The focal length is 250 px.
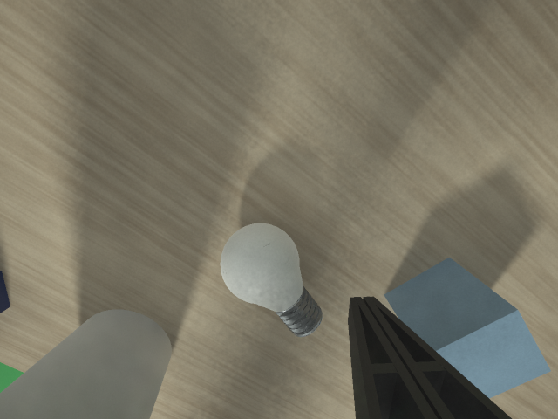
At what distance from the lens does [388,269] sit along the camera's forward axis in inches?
4.80

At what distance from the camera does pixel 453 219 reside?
4.47 inches

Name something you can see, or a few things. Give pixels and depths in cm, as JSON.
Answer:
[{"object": "bulb", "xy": [269, 276], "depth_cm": 8.7}, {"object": "cube", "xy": [469, 327], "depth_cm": 9.0}]

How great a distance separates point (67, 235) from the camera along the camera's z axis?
4.54 inches

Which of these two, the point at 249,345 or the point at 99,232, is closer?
the point at 99,232

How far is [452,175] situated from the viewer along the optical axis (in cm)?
10.7

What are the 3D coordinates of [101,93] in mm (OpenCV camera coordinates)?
(-69, -45, 96)

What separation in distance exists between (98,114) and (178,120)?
0.103ft

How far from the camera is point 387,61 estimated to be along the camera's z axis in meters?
0.093

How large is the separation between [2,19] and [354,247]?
0.163 m

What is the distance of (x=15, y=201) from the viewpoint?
0.110 m

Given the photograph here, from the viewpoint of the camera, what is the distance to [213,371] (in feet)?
0.470

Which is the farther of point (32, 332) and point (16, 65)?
point (32, 332)

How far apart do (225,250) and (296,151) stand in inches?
1.95

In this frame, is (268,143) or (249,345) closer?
(268,143)

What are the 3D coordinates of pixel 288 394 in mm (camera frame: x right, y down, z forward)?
(6, 112, 149)

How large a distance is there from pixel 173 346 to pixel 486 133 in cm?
18.3

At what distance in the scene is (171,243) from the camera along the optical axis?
0.384 ft
